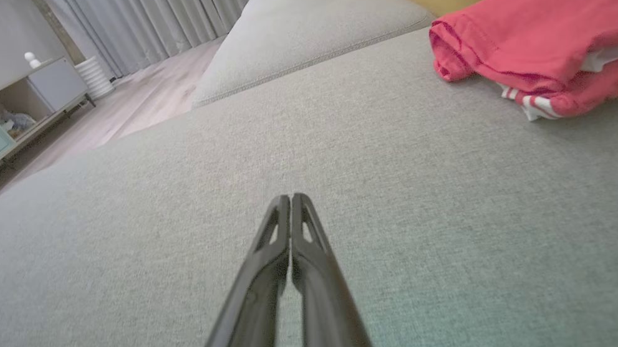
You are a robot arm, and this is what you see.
**Which is closer: point (396,100), point (476,117)?**
point (476,117)

**Report the depth value at point (173,215). In centimetres, please.**
24.1 cm

**Estimate how far from the lens point (547,130) is. In centimetres, please.**
19.8 cm

**how far away is point (503,109) from the camera in this shot
In centimetres, please.**
22.3 cm

**Estimate the real-world distance between point (476,117) and point (503,109). In centimetres, please.**
1.9 cm

**How far apart are point (470,301) and point (547,130) in real space, point to point in centimetres?**
12.6 cm

**Find the depth of point (470,301). In centimetres, please.**
14.2 cm

**quick q: point (45,110) under 400 cm from the cam? (Y/N)**
Y

